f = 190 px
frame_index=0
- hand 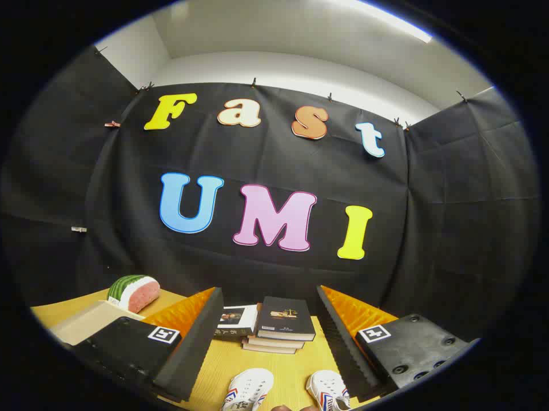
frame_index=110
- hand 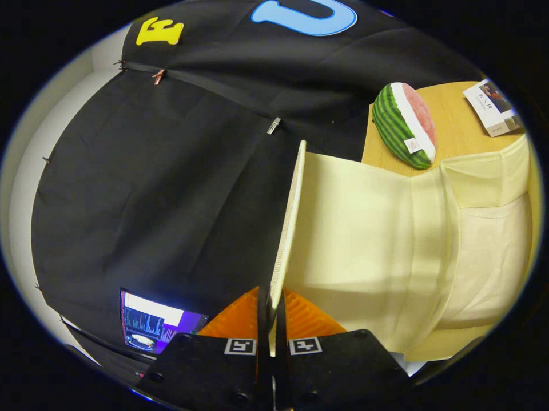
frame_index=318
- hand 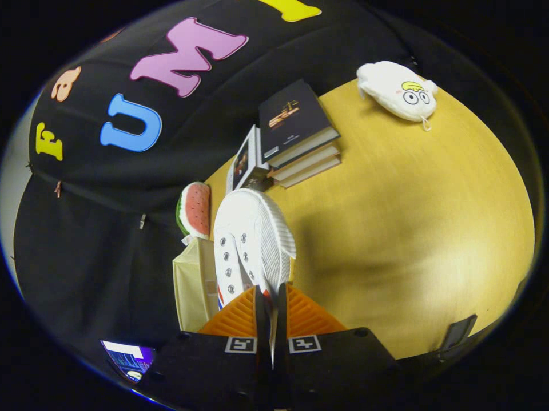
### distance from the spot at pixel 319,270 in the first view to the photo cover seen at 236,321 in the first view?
20.9 in

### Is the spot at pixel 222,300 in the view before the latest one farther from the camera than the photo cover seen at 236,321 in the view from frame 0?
Yes

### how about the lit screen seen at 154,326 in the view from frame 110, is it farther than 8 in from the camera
Yes

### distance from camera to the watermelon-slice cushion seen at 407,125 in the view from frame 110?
10.9 in

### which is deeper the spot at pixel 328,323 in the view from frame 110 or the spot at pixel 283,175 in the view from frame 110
The spot at pixel 283,175 in the view from frame 110

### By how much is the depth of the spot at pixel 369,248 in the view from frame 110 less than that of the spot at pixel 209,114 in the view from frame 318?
17.0 in

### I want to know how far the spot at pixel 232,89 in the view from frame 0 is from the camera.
38.4 in

